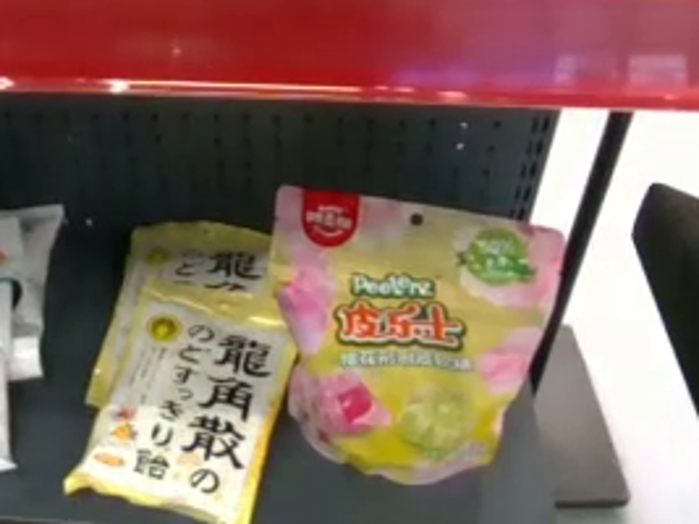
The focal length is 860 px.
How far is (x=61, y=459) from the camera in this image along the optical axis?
0.603 m

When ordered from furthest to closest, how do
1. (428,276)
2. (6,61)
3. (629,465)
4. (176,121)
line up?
(629,465)
(176,121)
(428,276)
(6,61)

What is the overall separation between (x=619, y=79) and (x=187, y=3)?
0.453 ft

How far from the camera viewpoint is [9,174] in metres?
0.727

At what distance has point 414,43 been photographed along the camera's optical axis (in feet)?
0.904

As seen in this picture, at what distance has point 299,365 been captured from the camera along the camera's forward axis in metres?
0.590

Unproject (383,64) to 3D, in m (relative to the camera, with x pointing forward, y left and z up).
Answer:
(0.277, -0.011, 0.063)

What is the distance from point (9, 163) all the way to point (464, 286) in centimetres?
42.1

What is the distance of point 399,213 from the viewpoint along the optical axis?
1.719 ft

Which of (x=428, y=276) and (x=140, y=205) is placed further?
(x=140, y=205)

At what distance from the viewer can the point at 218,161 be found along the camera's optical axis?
71.9 centimetres

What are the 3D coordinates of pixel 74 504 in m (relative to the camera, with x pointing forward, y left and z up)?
(0.581, 0.189, -0.169)

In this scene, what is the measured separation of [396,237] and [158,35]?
27.8cm

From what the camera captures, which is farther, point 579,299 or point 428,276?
point 579,299

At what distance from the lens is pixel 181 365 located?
638 mm

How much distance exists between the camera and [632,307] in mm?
1401

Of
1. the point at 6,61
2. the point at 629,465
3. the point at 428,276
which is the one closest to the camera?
the point at 6,61

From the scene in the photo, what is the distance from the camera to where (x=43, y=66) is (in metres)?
0.270

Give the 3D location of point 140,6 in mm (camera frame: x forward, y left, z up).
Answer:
(265, 66, 80)

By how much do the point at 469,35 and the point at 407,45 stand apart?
0.77 inches

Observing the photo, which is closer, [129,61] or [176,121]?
[129,61]

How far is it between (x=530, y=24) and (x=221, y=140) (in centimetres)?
46.0

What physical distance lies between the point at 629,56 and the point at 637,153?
143.7 cm
